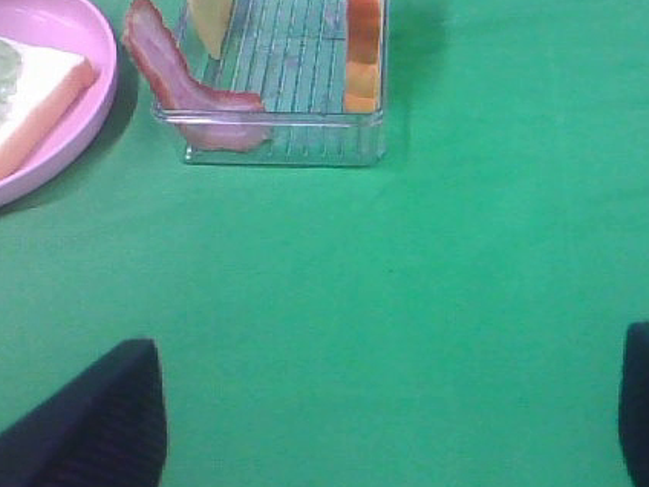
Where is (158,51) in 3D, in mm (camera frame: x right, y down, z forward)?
(-95, -110, 440)

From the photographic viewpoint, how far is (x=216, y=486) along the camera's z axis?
0.363 m

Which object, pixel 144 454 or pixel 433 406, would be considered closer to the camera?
pixel 144 454

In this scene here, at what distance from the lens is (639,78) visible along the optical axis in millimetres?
499

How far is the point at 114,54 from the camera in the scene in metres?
0.499

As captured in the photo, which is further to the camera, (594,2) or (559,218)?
(594,2)

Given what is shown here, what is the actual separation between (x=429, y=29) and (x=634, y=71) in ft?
0.477

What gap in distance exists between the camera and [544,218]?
43.7 cm

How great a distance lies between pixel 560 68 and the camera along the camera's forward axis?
0.510 metres

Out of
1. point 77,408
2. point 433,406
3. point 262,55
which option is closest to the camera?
point 77,408

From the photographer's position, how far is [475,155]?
1.536 ft

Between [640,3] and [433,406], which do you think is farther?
[640,3]

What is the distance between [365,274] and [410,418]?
3.34 inches

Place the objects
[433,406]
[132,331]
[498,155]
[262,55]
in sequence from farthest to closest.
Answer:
[262,55], [498,155], [132,331], [433,406]

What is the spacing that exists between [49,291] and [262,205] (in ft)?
0.402

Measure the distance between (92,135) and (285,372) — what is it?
0.198 metres

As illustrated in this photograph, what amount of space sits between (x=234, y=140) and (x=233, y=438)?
182mm

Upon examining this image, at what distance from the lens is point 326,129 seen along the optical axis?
1.505ft

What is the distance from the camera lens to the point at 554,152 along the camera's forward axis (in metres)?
0.466

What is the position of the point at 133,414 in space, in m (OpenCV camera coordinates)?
(-0.026, 0.023, 0.110)

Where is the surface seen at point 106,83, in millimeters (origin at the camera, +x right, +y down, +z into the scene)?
(-137, -102, 491)

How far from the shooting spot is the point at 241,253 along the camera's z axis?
1.432 ft

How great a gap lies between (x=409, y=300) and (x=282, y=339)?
0.229 feet
